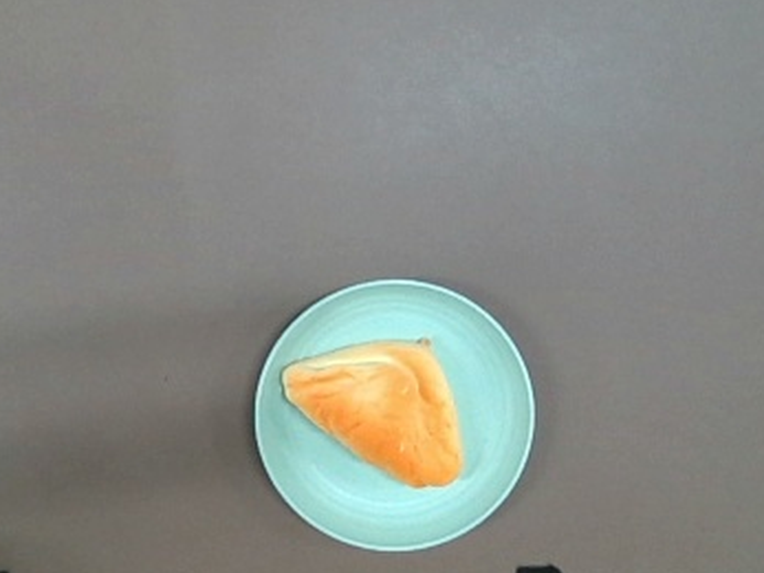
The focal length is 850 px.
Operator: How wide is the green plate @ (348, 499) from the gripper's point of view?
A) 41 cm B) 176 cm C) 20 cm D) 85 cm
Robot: C
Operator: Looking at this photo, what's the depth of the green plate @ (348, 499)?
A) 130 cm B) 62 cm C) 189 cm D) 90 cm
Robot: B
